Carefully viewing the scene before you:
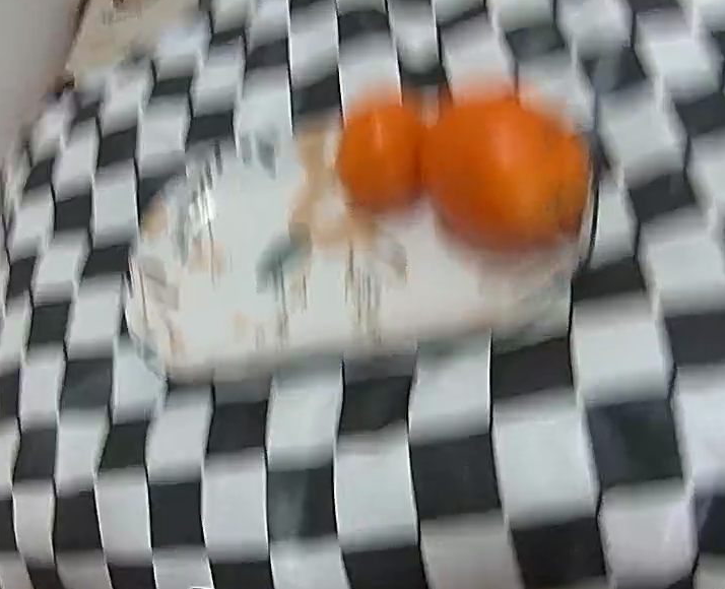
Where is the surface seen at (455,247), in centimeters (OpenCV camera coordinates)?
(5.0, -2.6, 33.3)

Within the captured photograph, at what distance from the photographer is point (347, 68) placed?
0.39 meters

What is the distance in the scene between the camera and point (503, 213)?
0.29 m

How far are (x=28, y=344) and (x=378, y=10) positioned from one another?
33.1cm

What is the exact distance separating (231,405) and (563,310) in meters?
0.18

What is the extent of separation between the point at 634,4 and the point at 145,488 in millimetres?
402

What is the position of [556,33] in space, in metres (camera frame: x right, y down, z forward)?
(0.113, -0.168, 0.351)

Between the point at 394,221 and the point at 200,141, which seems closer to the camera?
the point at 394,221

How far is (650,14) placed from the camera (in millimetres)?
322

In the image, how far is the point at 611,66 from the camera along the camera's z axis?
0.33 meters

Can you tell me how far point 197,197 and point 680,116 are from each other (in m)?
0.31

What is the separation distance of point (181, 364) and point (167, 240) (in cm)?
10.0

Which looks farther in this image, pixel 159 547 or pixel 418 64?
pixel 418 64

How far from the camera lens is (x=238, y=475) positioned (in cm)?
29.9

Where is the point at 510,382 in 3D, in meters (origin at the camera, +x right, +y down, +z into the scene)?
(0.063, 0.037, 0.259)

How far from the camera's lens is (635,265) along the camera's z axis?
0.900ft

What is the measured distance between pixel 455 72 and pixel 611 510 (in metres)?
0.28

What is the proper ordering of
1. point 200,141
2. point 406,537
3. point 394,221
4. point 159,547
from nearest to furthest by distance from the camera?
point 406,537, point 159,547, point 394,221, point 200,141

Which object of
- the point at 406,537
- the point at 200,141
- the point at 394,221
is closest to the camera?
the point at 406,537

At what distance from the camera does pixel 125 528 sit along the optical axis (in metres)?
0.31

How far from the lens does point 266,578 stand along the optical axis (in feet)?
0.90

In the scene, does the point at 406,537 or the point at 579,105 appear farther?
the point at 579,105

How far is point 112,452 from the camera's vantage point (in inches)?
13.33
